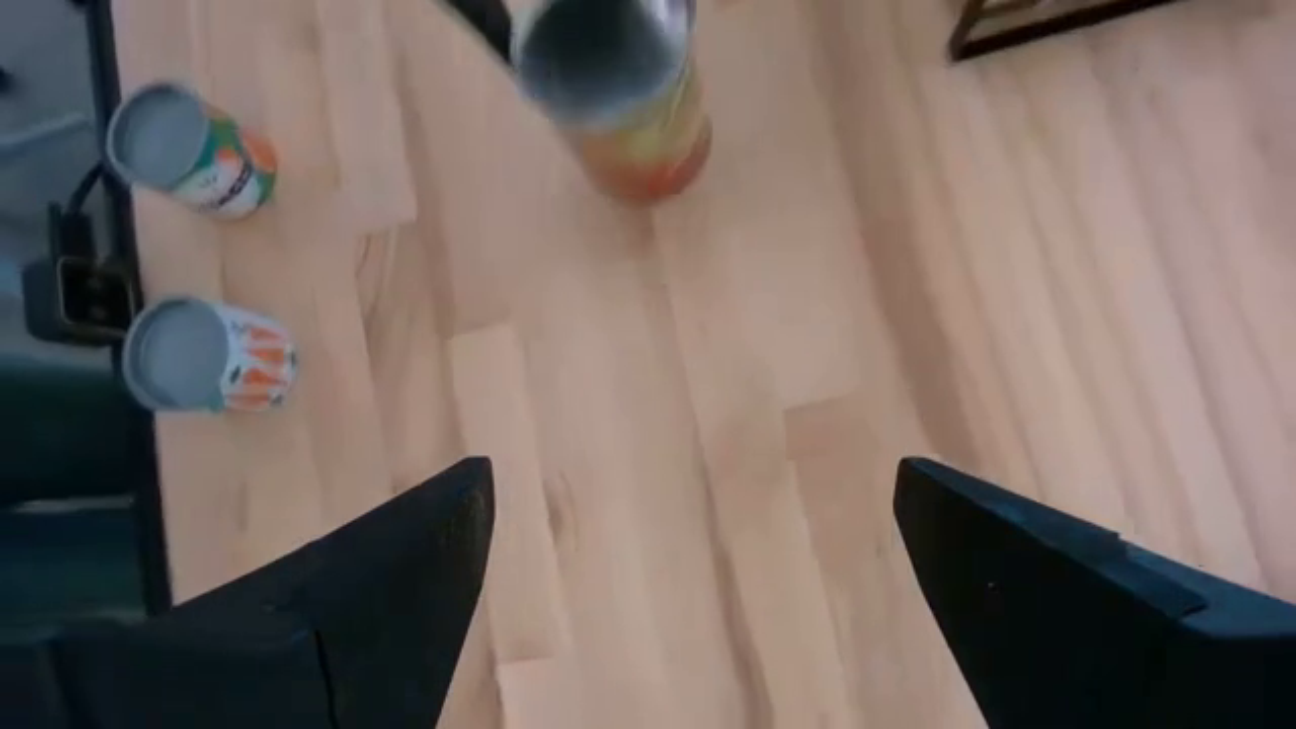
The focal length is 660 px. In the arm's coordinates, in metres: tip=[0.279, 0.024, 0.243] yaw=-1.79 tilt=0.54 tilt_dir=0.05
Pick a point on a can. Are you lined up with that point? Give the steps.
Can: at (183, 150)
Spot straight below the gripper: (732, 476)
Gap right in the image ≈ -0.303 m
Gap up in the image ≈ 0.178 m
Image right, in the arm's axes = (cos(yaw), sin(yaw)) = (cos(-1.79), sin(-1.79)) = (-0.217, -0.976)
Image up, in the arm's axes = (-sin(yaw), cos(yaw)) = (0.976, -0.217)
Move = gap right · image right + gap up · image up = -0.303 · (-0.217, -0.976) + 0.178 · (0.976, -0.217) = (0.239, 0.257) m
Goal = tip + move = (0.279, 0.024) + (0.239, 0.257) = (0.518, 0.281) m
Distance to move = √(0.239² + 0.257²) = 0.351 m
Lined up (within 0.02 m)? 0.351 ≥ 0.02, so no
